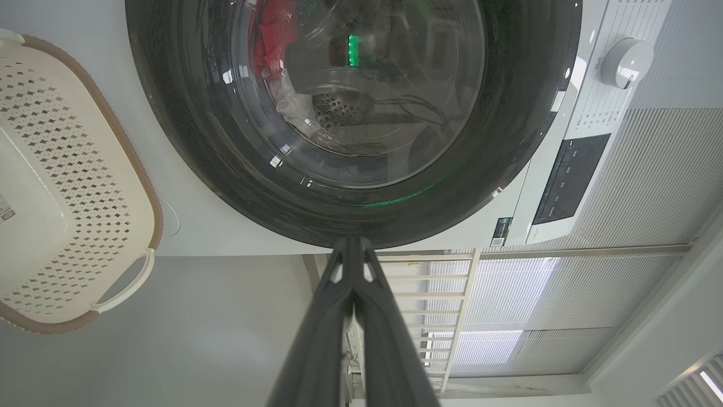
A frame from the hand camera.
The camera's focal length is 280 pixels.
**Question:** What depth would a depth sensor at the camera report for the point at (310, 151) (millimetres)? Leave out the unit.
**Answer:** 424

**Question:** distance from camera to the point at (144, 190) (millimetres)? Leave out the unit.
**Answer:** 412

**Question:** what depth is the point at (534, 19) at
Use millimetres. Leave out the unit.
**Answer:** 267

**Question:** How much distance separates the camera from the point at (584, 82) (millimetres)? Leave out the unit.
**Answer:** 330

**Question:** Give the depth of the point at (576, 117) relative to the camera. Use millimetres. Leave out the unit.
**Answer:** 354

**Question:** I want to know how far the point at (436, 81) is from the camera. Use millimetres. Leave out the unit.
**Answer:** 350

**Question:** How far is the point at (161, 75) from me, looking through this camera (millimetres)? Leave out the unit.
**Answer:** 309

